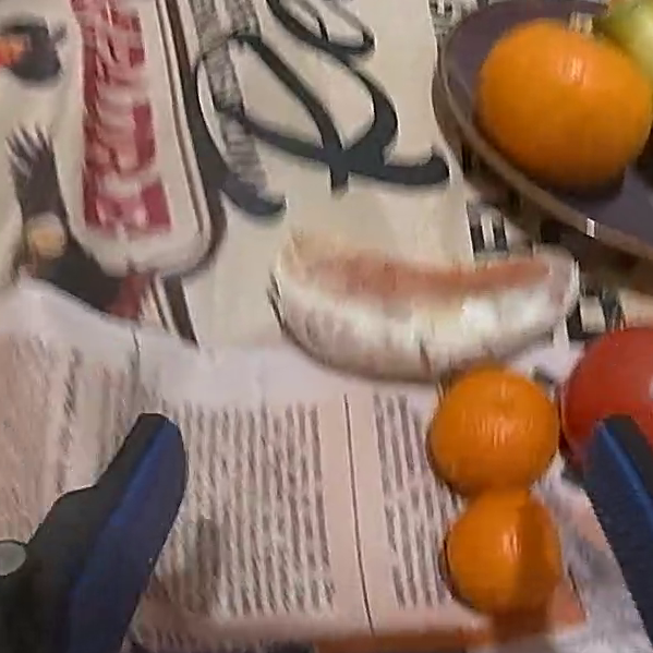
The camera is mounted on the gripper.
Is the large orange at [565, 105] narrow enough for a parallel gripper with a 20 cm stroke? Yep.
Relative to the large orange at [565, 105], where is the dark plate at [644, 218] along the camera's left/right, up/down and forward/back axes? Right: 4.1 cm, down: 3.8 cm and forward: 3.2 cm.
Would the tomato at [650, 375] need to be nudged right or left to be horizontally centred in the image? Left.
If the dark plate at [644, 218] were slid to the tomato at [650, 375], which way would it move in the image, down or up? Down.
